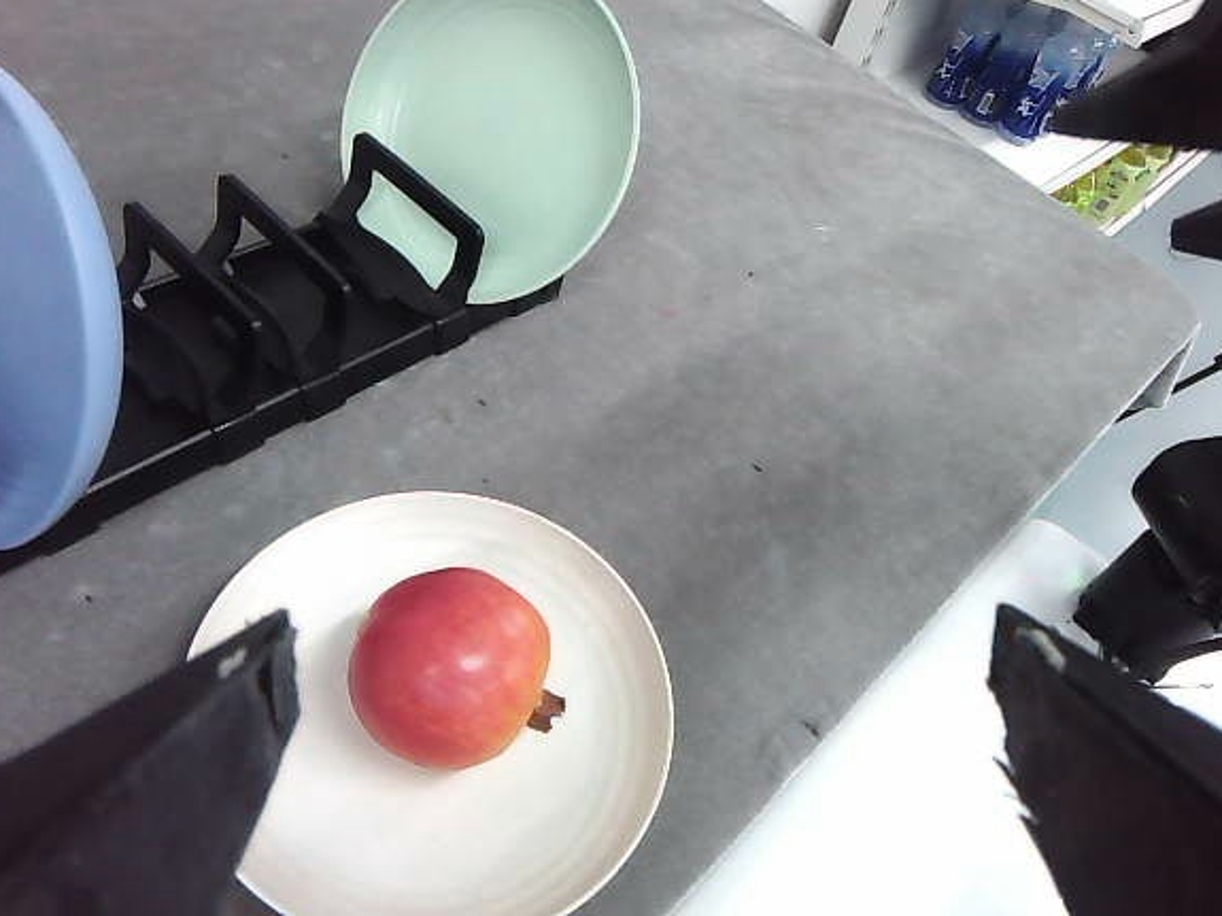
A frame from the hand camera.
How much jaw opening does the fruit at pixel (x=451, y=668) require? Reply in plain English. Close to 8.0 cm.
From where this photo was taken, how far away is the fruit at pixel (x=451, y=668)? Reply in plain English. It's roughly 37.7 cm from the lens.
